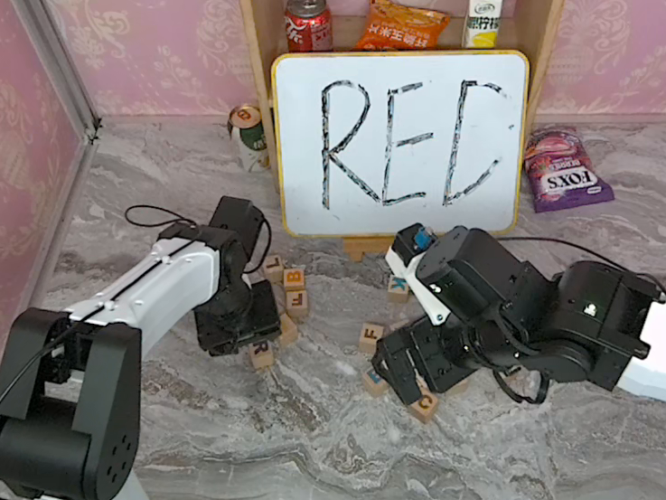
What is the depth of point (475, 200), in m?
0.986
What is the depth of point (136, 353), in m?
0.496
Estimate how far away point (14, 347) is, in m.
0.485
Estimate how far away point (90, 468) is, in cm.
46.4
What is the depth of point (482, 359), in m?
0.579
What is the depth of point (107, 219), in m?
1.099
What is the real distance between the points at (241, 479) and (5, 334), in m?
0.453
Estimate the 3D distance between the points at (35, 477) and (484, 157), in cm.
68.0
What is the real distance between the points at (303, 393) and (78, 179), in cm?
60.7
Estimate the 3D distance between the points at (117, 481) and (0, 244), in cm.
63.3
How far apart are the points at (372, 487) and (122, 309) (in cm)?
45.8
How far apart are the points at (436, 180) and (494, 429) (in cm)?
34.7
